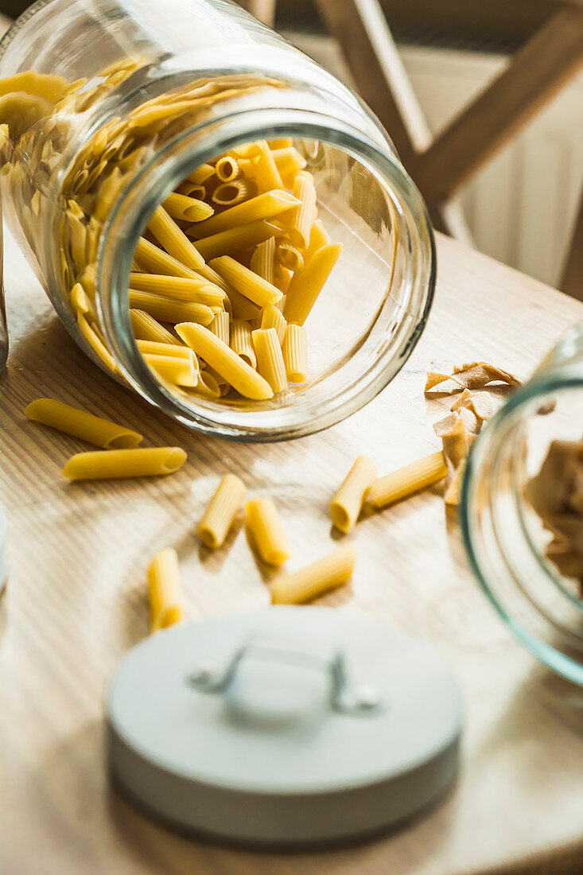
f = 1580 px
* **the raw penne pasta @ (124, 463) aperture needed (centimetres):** 1.0
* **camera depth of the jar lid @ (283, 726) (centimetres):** 44.6
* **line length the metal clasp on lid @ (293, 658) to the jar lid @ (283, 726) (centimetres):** 2.0
